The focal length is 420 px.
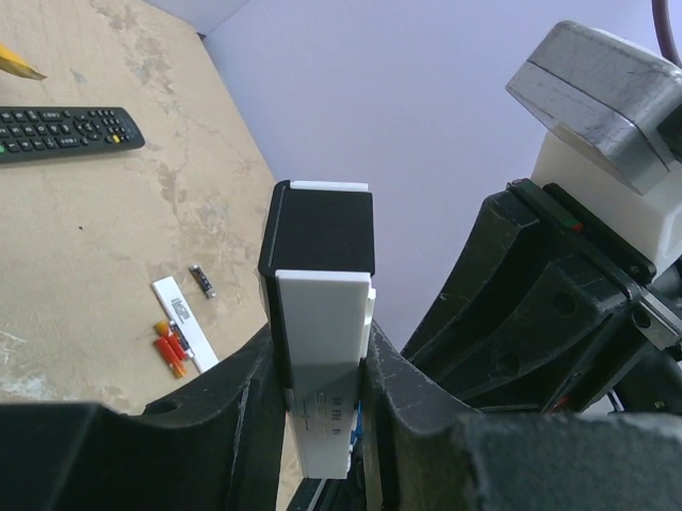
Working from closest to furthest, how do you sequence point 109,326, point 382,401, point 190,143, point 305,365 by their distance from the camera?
point 382,401 < point 305,365 < point 109,326 < point 190,143

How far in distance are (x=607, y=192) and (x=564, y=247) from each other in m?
0.022

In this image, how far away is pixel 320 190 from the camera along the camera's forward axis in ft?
0.307

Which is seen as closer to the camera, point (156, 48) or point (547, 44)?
point (547, 44)

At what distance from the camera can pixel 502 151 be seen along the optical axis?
69.7cm

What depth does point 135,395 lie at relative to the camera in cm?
35.0

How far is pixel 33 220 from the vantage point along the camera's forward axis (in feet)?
1.107

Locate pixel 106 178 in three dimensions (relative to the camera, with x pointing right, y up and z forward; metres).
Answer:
(-0.249, 0.083, 0.423)

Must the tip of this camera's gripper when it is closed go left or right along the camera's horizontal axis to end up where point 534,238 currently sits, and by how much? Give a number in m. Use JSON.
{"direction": "right", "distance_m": 0.078}

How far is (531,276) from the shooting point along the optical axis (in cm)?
16.1

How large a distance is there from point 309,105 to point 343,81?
78 mm

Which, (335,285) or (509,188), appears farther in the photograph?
(509,188)

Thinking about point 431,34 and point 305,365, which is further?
point 431,34

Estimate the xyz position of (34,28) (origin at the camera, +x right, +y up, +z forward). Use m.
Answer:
(-0.326, 0.240, 0.429)

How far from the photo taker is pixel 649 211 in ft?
0.409

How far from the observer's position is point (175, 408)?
7.2cm

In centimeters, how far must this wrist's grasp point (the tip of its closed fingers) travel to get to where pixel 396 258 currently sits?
64.5

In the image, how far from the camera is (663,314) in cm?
12.6

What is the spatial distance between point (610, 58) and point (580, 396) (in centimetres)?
13.7

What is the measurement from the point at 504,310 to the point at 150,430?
158 mm

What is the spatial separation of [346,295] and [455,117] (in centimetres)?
69.9

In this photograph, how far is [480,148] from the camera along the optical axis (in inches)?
27.82

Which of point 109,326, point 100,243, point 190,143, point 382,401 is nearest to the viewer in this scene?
point 382,401

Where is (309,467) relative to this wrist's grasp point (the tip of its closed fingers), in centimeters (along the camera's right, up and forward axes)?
(-0.8, -6.3, 2.5)

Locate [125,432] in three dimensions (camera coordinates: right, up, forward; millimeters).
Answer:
(-21, -17, 40)

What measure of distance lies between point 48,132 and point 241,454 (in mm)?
409

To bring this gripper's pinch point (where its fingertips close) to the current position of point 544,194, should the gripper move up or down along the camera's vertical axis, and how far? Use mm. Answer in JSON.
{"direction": "up", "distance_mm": 49}
